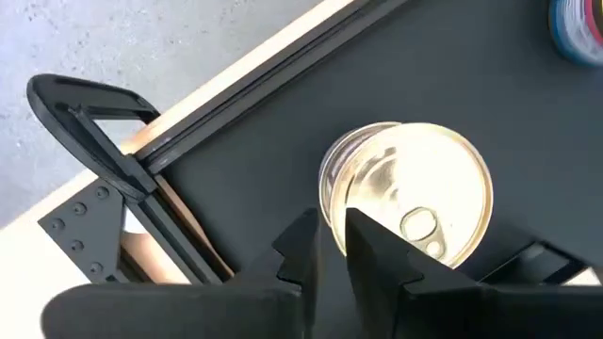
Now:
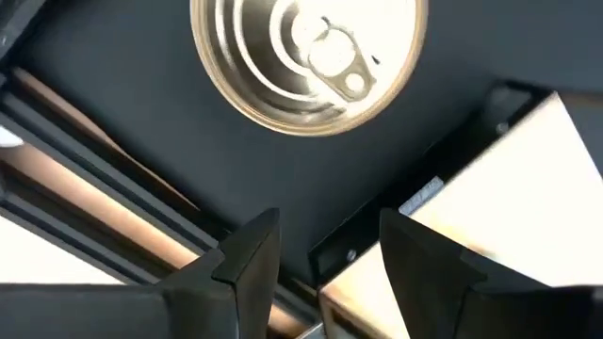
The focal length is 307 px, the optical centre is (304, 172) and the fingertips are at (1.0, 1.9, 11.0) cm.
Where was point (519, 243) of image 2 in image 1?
out of view
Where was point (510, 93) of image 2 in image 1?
[545, 251]
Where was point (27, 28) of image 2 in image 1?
[184, 153]
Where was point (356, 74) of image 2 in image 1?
[435, 242]
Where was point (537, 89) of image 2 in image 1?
[574, 259]
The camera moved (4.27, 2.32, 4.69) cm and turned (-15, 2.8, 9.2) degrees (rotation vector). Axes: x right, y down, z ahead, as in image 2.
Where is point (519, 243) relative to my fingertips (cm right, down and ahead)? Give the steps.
In image 1: out of view, so can't triangulate
Depth by eye ≈ 22.6 cm
Right of the camera ≈ 16.1 cm
Down from the camera ≈ 5.3 cm
Offset = (right, down, depth) - fingertips = (16.1, 5.3, 22.6) - (1.0, 1.9, 11.0) = (15.1, 3.4, 11.6) cm
Would the fingertips close on that exact spot? no
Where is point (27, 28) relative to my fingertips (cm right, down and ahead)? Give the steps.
In image 1: (184, 153)
Lens distortion: small
Without the rotation = (184, 153) rotated by (15, -2.8, -9.2) degrees = (152, 91)
Shift in x = 152 - 27 = 125 px
Pixels from centre = 152 - 304 = -152 px
Depth = (focal length · move right - pixels from centre · move ahead) / shift = (307 · 4.27 - (-152) · 4.69) / 125 = (1310.89 - (-712.88)) / 125 = 2023.77 / 125 = 16.2 cm
Right of the camera ≈ -14.8 cm
Down from the camera ≈ -7.7 cm
Offset = (right, down, depth) - fingertips = (-14.8, -7.7, 16.2) - (1.0, 1.9, 11.0) = (-15.8, -9.6, 5.2) cm
Would the fingertips close on that exact spot? no
